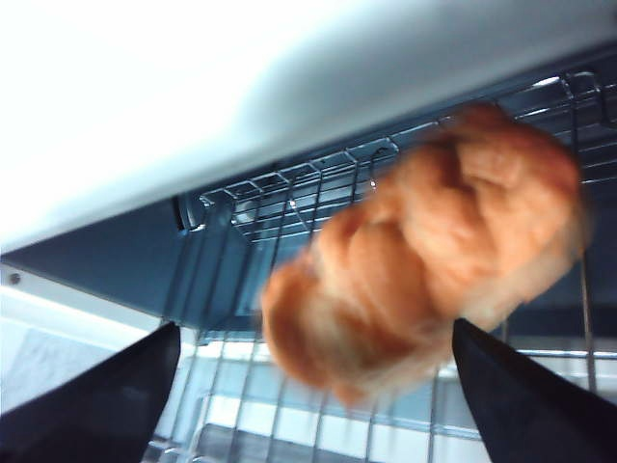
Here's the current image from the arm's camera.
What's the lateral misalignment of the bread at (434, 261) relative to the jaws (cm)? 3.3 centimeters right
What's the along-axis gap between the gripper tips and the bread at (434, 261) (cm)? 0.8 centimeters
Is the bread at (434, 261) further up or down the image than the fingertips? up
